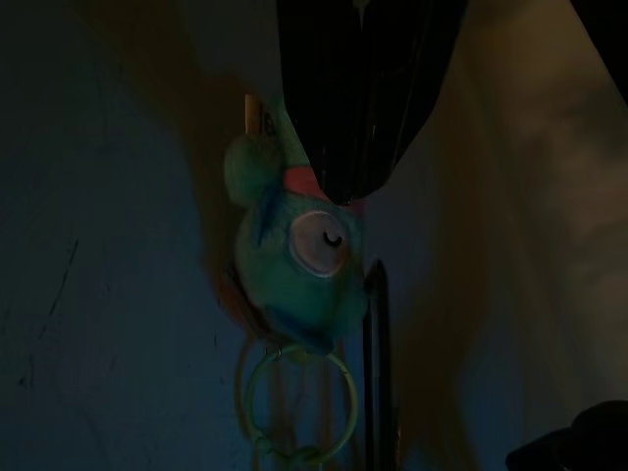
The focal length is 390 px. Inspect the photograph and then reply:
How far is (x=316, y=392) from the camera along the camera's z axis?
0.189 meters
